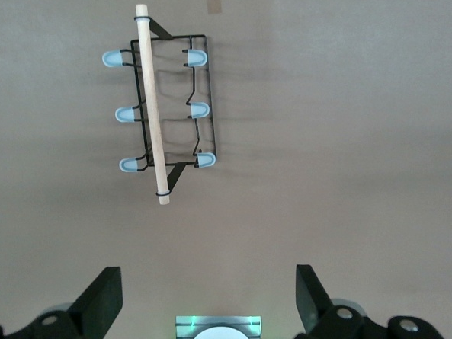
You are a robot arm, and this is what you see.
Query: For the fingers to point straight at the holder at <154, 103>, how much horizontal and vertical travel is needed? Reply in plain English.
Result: You point straight at the holder at <154, 103> after moving 3.2 inches to the left and 4.5 inches up.
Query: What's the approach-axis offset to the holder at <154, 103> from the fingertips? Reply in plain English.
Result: For the fingertips to be even with the holder at <154, 103>, the arm must advance 8.2 inches.
